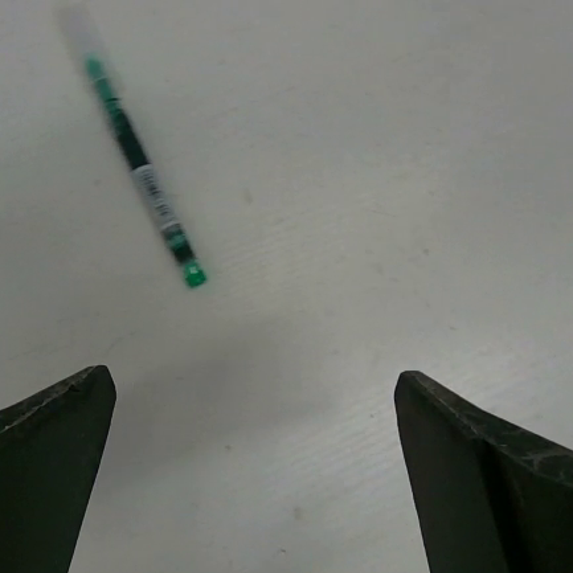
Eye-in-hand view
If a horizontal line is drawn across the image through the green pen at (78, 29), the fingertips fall below it.
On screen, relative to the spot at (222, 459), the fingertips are higher.
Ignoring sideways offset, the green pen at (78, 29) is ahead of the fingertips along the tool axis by 18 centimetres.
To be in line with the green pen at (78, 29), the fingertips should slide 9 centimetres left.
